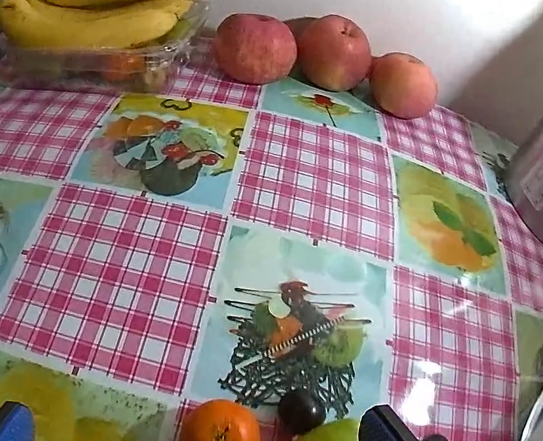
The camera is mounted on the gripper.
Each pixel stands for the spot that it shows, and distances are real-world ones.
Point x=6, y=331 and point x=160, y=399 sit about 10.5 cm from each other.
The z-distance from the camera to point x=6, y=331 is 18.8 cm.
The range from the camera to point x=201, y=184 is 28.2 cm.
The z-distance from the camera to point x=160, y=399 is 19.1 cm.
Point x=201, y=184 lies at a distance from point x=61, y=343 of about 14.7 cm.
